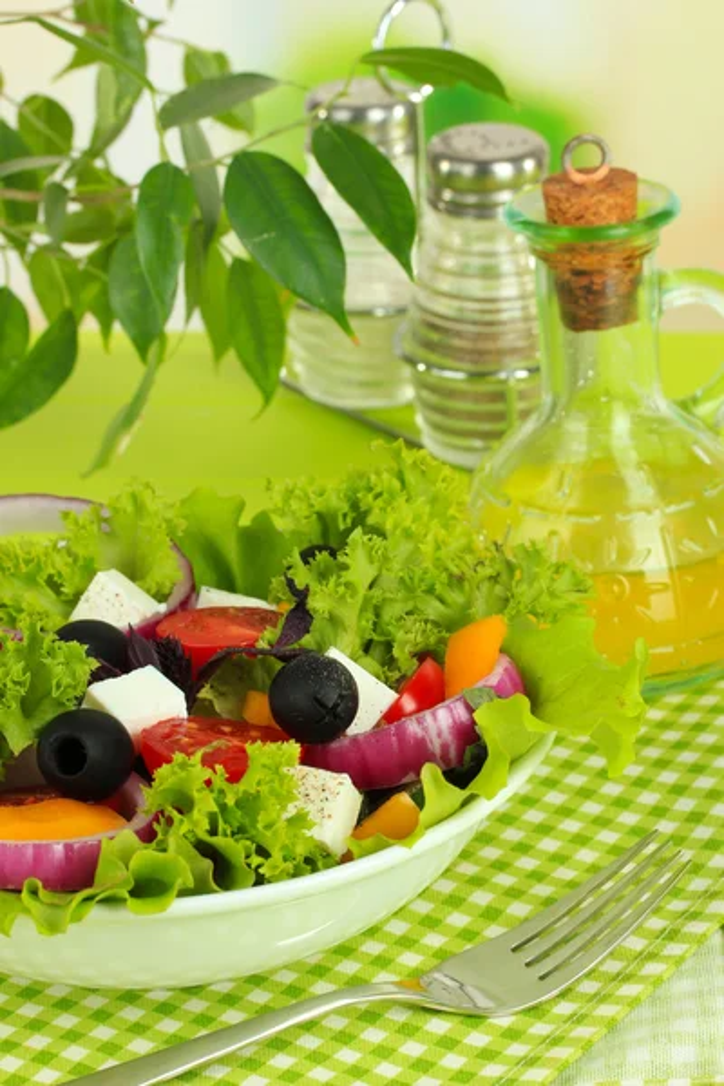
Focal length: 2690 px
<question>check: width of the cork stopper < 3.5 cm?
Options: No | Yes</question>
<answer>Yes</answer>
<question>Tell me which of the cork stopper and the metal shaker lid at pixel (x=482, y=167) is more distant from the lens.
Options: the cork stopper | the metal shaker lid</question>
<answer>the metal shaker lid</answer>
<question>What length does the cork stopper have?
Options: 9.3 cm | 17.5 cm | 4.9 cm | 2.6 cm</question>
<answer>4.9 cm</answer>
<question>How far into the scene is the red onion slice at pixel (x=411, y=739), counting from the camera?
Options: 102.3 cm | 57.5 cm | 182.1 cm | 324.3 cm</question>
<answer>57.5 cm</answer>
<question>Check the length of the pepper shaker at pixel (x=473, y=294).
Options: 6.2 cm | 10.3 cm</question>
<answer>10.3 cm</answer>
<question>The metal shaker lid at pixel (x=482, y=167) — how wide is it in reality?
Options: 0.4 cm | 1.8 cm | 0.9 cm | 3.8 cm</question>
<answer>3.8 cm</answer>
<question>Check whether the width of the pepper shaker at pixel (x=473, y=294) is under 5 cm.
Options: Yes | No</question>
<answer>Yes</answer>
